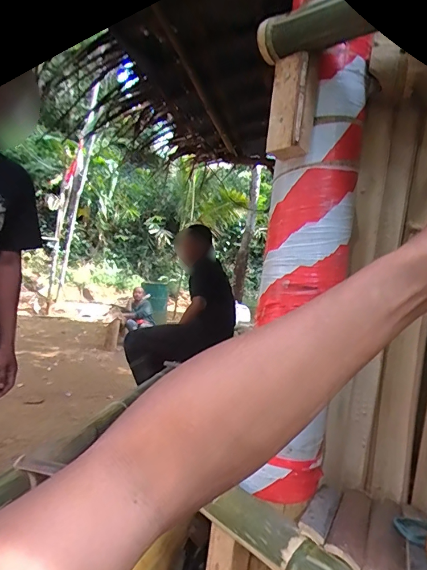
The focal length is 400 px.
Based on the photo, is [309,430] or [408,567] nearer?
[408,567]

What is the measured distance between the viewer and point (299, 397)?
249 millimetres

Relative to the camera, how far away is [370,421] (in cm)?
55.9

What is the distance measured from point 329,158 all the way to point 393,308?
32.9cm

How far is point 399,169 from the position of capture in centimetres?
59.6

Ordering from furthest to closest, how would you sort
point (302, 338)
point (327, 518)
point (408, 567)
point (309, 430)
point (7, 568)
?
point (309, 430), point (327, 518), point (408, 567), point (302, 338), point (7, 568)

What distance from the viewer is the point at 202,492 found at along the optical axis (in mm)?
233

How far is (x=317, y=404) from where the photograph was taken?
0.26 m

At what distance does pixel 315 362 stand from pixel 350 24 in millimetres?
438

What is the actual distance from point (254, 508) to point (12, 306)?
0.94 m

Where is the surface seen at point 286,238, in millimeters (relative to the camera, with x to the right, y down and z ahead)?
(98, -62, 543)

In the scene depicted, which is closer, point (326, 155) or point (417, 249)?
point (417, 249)

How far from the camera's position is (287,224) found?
1.804 ft

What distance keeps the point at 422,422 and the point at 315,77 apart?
1.601 feet

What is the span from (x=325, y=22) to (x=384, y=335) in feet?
1.34

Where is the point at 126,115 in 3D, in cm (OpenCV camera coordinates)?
(-56.3, -109.1, 259.6)

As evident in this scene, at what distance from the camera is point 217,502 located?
492 millimetres

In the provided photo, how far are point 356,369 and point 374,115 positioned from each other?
47.2cm

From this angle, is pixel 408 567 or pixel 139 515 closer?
pixel 139 515

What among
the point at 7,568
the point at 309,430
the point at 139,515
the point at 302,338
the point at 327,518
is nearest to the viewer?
the point at 7,568

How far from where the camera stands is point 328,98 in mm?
533

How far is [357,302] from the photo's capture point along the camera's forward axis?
262 millimetres

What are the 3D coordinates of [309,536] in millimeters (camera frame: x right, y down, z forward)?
(99, 259, 416)
